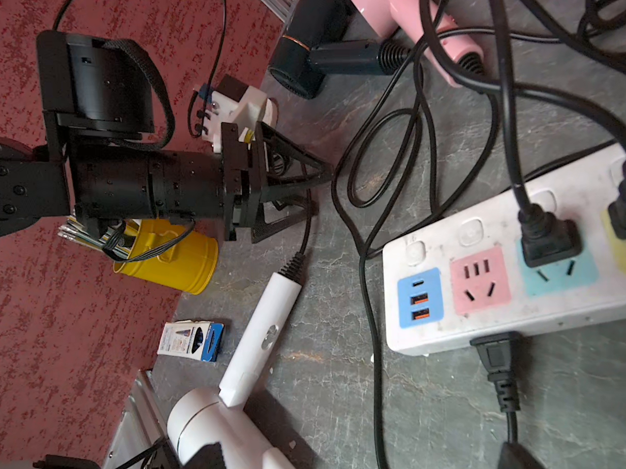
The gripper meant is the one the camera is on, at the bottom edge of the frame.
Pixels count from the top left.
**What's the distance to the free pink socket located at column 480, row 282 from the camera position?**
About 0.207 m.

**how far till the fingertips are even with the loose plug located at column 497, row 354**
About 0.094 m.

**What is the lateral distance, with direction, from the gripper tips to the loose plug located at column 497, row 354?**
0.076 m to the right.

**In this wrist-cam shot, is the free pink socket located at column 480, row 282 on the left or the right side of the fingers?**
Right.

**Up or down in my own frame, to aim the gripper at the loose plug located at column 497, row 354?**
Down.

